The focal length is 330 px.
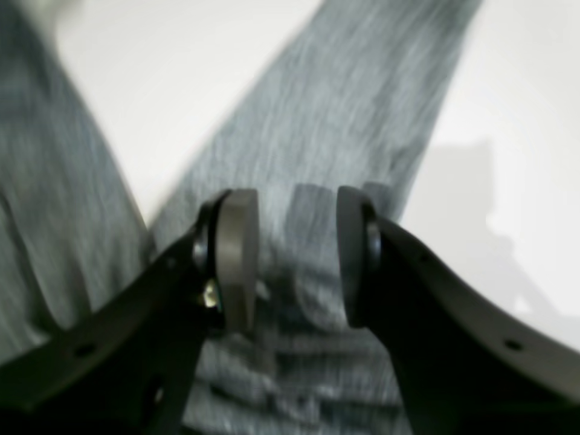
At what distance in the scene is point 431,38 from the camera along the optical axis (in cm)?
15.5

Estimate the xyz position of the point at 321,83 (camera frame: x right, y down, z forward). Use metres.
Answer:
(0.016, -0.067, 0.166)

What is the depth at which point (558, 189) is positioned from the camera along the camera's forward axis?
12.8 centimetres

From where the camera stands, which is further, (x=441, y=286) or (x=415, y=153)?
(x=415, y=153)

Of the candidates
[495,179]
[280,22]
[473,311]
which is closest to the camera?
[473,311]

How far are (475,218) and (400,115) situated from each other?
57 mm

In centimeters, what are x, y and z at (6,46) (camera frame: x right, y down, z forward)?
(-18.9, -11.4, 22.0)

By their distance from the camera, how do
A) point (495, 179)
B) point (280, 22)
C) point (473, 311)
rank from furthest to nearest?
point (280, 22)
point (495, 179)
point (473, 311)

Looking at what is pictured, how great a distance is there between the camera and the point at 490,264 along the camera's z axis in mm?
131

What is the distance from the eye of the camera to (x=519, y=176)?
13.2cm

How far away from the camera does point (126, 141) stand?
18.5 centimetres

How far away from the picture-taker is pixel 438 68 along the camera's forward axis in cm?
15.1

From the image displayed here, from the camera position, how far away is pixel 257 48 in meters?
0.178

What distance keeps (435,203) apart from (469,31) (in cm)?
8.2

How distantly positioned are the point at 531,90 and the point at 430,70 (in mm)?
42

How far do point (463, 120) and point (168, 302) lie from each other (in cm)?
13.7

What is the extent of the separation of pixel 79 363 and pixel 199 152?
13.3 centimetres

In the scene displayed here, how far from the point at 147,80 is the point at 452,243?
18.4 cm

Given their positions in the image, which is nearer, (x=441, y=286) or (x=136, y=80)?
(x=441, y=286)

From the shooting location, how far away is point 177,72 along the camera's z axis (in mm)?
189

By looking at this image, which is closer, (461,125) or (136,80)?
(461,125)

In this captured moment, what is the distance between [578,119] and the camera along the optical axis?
0.424ft

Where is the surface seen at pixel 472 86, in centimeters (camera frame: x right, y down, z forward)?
(7.9, -5.7, 14.2)
